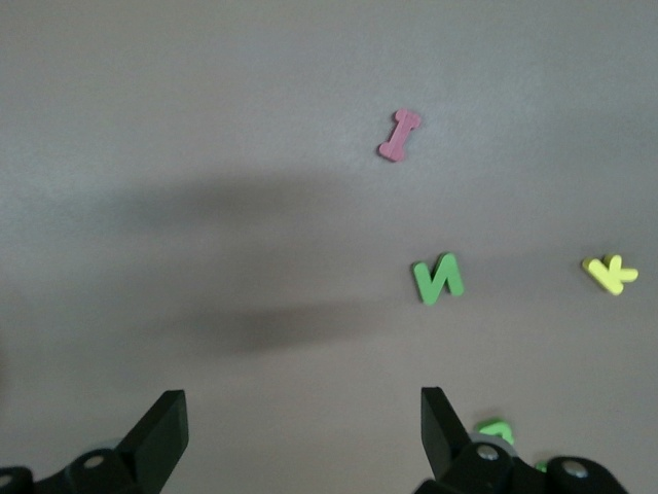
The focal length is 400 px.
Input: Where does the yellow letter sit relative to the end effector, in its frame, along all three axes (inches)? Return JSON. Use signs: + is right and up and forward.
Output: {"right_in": 8.2, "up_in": 1.1, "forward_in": 4.6}
